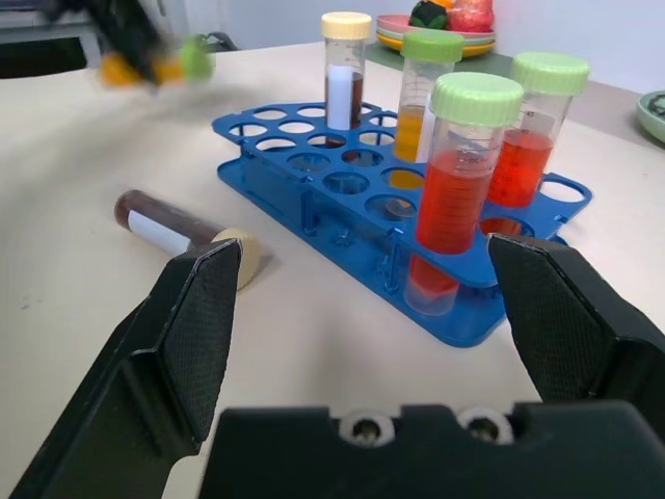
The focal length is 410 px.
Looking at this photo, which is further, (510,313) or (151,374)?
(510,313)

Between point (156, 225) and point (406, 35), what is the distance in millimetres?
176

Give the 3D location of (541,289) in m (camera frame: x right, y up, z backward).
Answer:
(0.040, -0.008, -0.078)

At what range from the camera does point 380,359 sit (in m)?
0.197

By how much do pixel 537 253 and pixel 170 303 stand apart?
0.069 m

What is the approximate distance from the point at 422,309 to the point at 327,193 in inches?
3.11

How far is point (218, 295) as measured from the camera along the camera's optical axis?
8.6 cm

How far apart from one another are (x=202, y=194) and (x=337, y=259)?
12.9 cm

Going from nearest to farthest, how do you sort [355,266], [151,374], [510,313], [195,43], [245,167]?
[151,374], [510,313], [355,266], [245,167], [195,43]

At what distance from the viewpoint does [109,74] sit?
0.358 metres

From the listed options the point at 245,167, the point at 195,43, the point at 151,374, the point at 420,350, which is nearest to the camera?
the point at 151,374

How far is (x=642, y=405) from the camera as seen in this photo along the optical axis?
0.061 meters

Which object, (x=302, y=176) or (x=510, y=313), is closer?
(x=510, y=313)

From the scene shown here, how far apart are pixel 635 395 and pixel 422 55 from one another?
0.675 ft

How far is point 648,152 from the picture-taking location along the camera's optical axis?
0.390m

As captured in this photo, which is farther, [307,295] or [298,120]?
[298,120]

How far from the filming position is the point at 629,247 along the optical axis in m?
0.265

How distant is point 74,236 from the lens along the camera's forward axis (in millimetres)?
266

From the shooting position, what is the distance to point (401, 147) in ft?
0.865

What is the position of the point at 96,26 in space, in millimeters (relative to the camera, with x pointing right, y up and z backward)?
(-189, 180, -331)

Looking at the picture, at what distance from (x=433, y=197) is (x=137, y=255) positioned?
0.598 feet

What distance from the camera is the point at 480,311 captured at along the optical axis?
0.692 feet

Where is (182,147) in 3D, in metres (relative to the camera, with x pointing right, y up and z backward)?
(-0.133, 0.093, -0.374)
